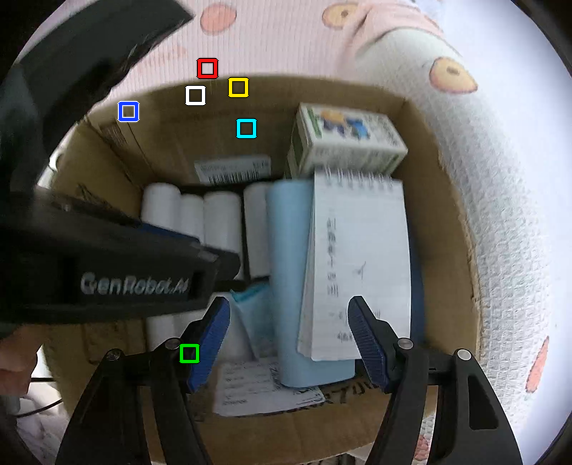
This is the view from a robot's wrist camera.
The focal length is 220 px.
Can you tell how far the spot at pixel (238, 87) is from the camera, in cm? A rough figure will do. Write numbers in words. Fifteen centimetres
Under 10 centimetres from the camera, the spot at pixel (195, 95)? No
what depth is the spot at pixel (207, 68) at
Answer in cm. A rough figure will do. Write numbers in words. Twenty-nine centimetres
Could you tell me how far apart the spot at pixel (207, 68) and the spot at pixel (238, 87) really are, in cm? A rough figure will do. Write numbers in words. Twenty-five centimetres
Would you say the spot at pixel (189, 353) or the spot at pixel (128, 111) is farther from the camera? The spot at pixel (128, 111)
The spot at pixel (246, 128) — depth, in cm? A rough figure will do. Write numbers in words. Nineteen centimetres
